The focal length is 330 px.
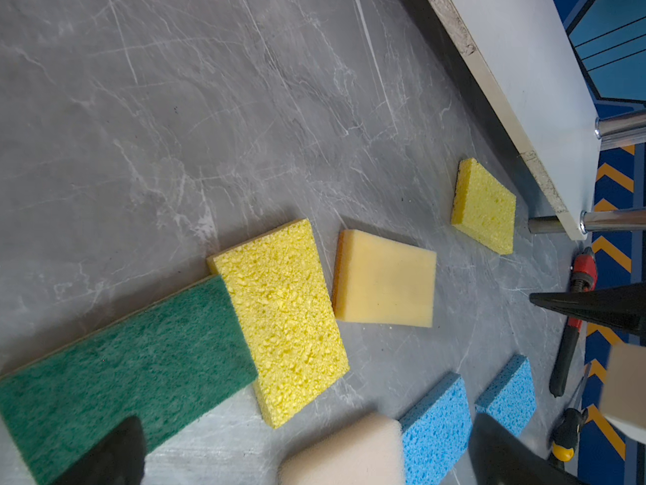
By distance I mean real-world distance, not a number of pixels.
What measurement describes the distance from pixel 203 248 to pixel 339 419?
0.176 m

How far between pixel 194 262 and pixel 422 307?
0.699 ft

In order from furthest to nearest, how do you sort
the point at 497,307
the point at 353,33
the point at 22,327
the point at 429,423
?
the point at 497,307 > the point at 429,423 > the point at 353,33 > the point at 22,327

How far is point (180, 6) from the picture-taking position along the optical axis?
0.692 ft

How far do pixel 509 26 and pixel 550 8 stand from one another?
0.133 meters

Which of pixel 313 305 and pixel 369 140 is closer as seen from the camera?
pixel 313 305

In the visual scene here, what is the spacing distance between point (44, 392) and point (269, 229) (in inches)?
5.93

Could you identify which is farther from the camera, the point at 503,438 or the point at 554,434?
the point at 554,434

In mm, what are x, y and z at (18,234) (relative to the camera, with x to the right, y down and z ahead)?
(-151, -4, 159)

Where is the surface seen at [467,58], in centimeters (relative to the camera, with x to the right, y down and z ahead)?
(13.5, -16.2, 32.1)

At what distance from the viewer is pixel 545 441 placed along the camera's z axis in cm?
53.5

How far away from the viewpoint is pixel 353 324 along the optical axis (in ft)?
0.960

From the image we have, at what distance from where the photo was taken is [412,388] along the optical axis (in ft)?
1.112

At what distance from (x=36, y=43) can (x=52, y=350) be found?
14.7cm

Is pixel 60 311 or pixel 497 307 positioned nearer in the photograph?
pixel 60 311

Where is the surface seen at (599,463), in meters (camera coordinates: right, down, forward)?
(0.512, 0.384, 0.638)

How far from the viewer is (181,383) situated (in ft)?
0.608

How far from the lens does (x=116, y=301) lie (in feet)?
0.604

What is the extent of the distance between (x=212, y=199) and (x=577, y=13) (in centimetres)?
69.4

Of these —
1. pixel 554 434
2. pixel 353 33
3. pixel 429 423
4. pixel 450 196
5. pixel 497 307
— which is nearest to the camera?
pixel 353 33

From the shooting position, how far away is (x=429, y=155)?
36.8 centimetres

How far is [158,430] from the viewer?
0.582 ft

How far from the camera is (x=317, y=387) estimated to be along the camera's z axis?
0.247m
